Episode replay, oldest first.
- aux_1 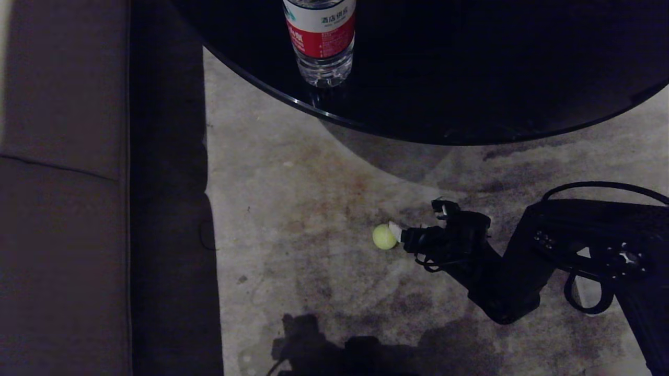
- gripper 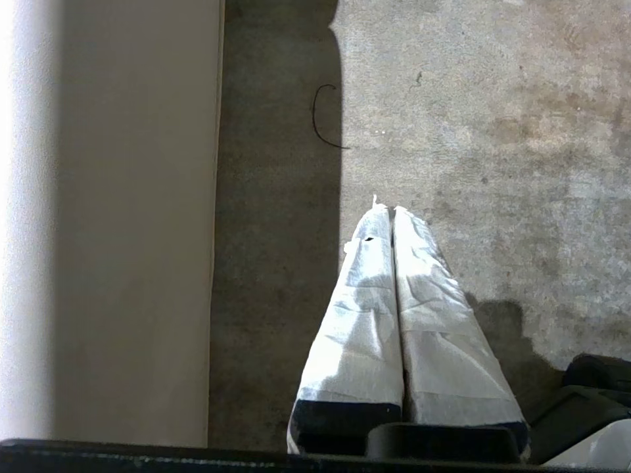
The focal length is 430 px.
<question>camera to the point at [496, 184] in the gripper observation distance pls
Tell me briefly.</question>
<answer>I'd say 581 mm.</answer>
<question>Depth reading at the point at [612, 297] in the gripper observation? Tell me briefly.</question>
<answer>566 mm from the camera.</answer>
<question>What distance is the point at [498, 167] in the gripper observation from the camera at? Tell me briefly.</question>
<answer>Maybe 581 mm.</answer>
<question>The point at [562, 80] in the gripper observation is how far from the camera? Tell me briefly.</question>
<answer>Around 573 mm.</answer>
